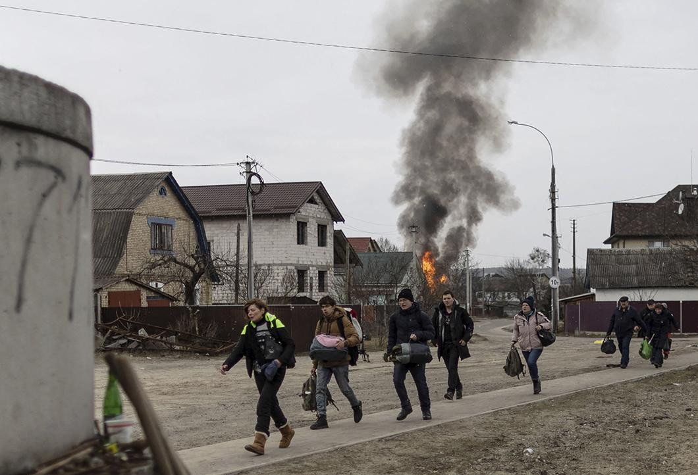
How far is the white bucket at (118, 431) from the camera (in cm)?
423.8
